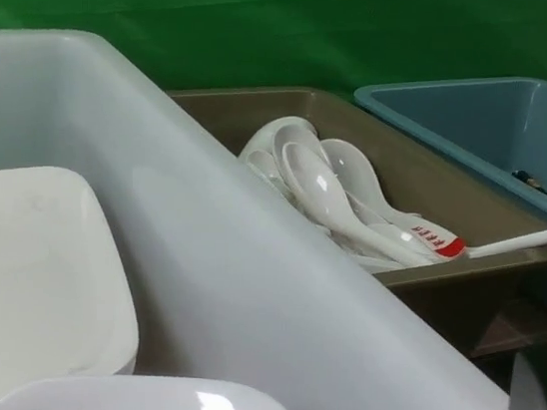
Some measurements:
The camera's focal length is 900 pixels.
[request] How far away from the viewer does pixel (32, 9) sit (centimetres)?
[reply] 63.5
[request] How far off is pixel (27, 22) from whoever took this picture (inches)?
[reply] 25.1
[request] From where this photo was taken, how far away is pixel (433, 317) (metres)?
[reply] 0.524
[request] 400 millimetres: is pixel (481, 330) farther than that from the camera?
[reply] Yes
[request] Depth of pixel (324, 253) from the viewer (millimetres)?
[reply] 378
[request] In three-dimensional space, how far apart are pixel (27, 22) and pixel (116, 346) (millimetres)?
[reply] 299
